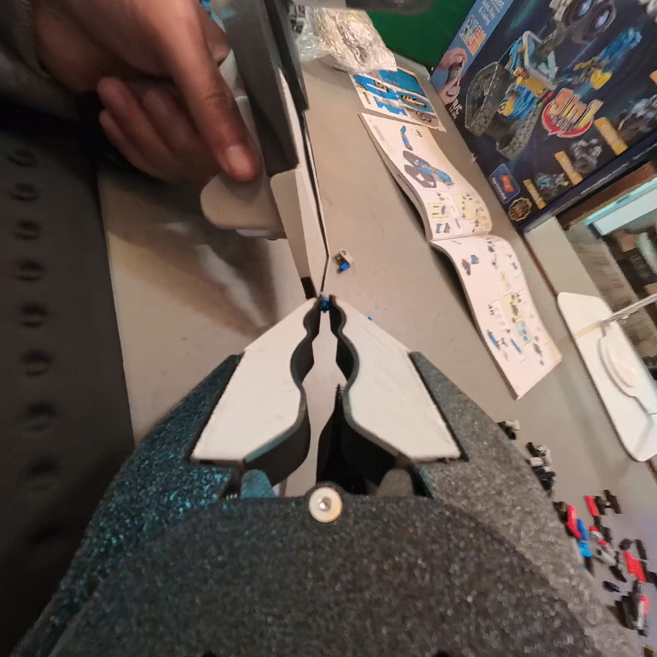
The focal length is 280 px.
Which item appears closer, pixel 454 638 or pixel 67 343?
pixel 454 638

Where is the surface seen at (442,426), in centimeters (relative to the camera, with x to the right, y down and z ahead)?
(2.9, 2.5, 7.0)

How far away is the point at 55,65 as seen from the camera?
12.7 cm

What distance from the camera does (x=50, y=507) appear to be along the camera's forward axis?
0.099m

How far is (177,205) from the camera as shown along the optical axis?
0.186m

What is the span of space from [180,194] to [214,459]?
0.191 m

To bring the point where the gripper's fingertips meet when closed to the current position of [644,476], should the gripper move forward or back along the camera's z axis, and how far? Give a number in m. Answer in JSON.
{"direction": "forward", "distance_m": 0.174}

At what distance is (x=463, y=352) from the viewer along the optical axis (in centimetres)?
26.4

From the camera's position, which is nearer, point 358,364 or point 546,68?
point 358,364

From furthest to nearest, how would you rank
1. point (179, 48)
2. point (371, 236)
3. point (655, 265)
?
point (655, 265), point (371, 236), point (179, 48)

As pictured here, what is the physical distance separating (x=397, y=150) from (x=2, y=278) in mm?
367

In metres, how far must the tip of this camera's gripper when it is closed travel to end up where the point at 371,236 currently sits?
0.141

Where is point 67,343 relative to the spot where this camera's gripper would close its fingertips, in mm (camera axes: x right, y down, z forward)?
(-112, 21, -33)

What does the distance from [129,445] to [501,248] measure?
40.0 cm

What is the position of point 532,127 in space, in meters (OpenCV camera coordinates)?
(0.275, -0.271, 0.371)

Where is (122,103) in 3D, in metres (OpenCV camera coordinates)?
(-0.102, -0.112, 0.137)

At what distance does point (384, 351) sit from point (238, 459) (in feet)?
0.184

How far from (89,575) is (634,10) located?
55.1cm

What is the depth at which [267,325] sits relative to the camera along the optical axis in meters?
0.184

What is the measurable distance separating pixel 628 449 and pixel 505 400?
0.682 feet

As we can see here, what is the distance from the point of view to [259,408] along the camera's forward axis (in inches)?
2.98

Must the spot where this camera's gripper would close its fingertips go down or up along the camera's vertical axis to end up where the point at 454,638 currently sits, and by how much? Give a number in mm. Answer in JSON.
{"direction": "down", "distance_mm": 57}

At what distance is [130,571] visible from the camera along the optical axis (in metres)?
0.043

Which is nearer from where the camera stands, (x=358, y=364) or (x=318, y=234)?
(x=358, y=364)

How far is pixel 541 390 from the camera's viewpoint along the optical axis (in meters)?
0.298

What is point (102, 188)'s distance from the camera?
16.8 cm

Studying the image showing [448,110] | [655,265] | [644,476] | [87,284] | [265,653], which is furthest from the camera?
[655,265]
